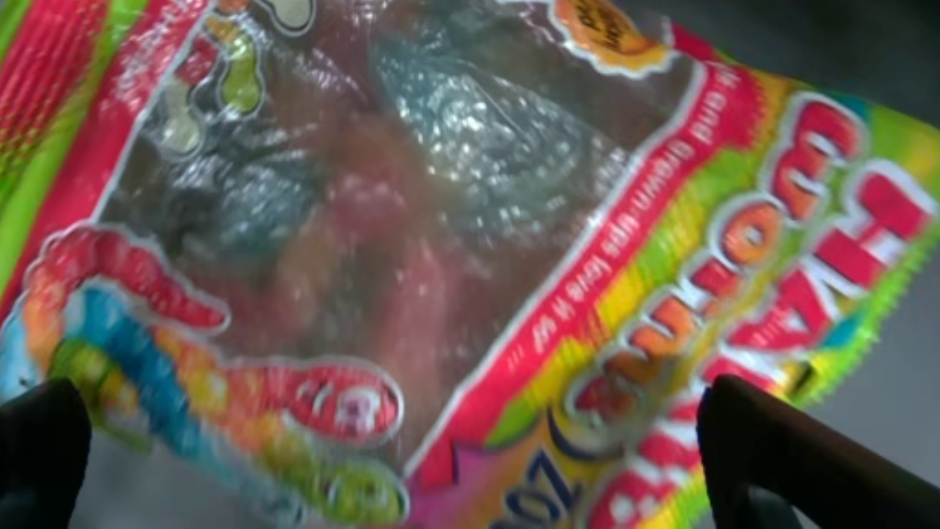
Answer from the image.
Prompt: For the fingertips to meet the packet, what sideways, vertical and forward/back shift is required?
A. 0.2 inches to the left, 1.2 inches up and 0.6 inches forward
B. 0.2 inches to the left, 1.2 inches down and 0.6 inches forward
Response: A.

